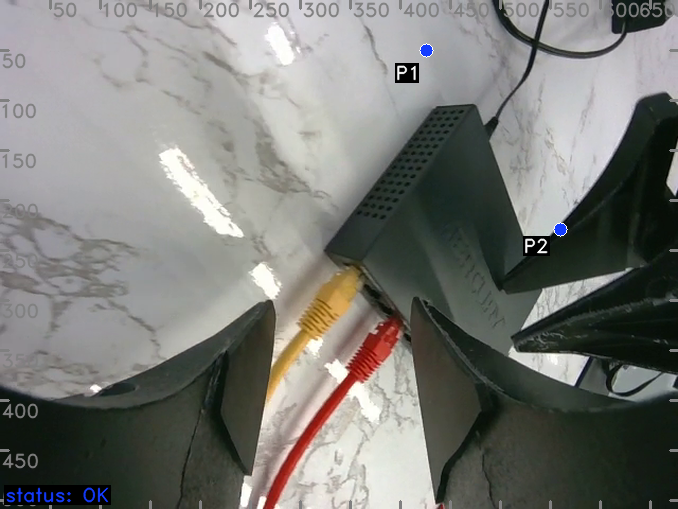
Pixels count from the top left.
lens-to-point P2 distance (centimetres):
22
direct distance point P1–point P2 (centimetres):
12
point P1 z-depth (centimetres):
20
